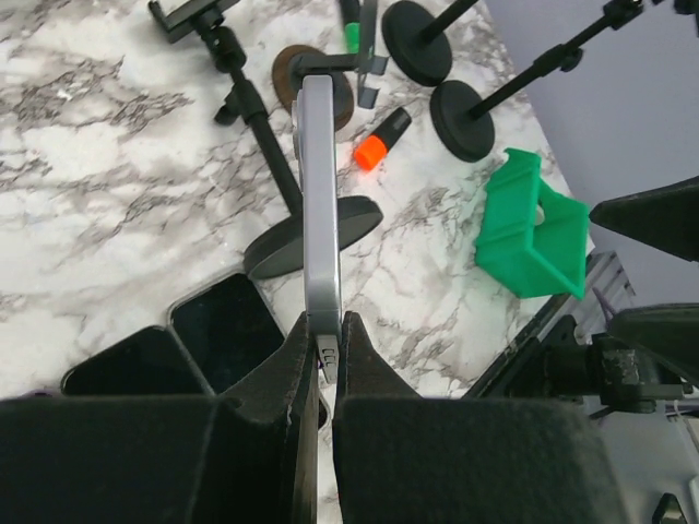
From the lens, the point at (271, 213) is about 37.9 cm away.
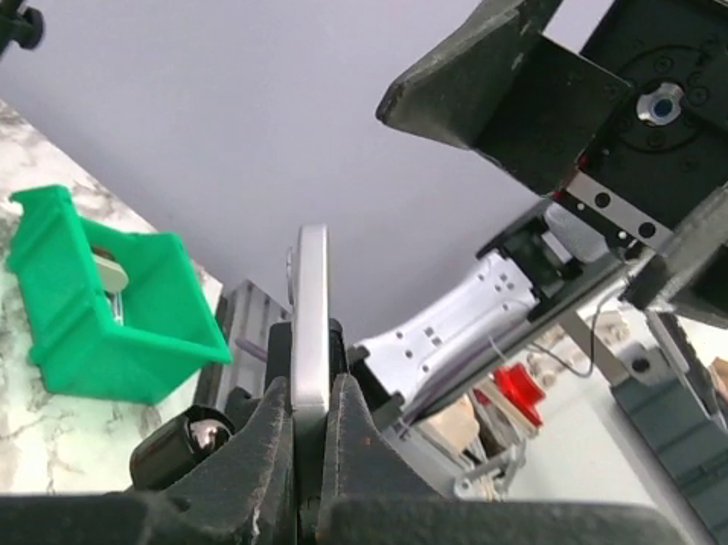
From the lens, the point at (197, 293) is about 49.2 cm away.
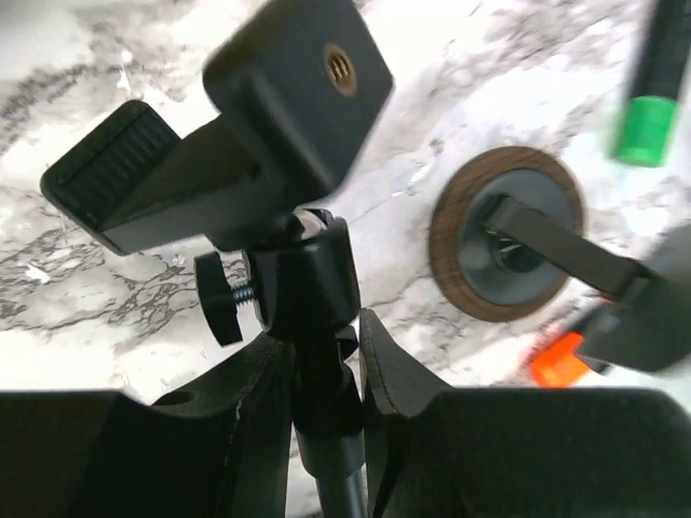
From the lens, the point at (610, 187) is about 24.0 cm away.
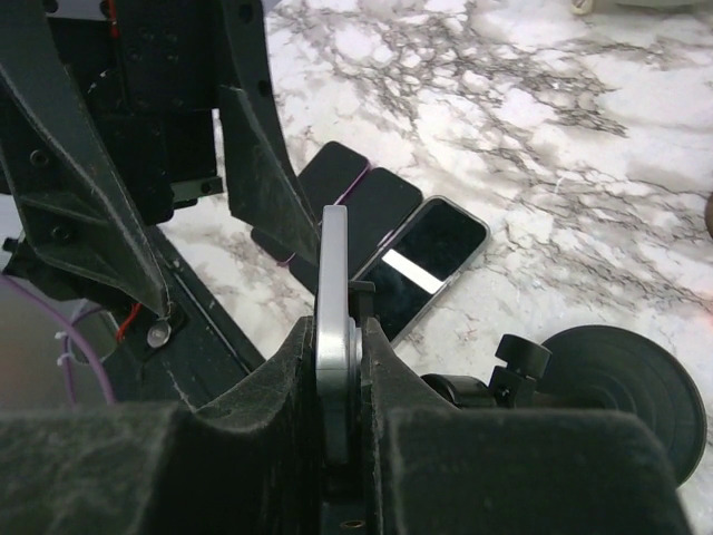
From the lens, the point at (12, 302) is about 59.2 cm away.
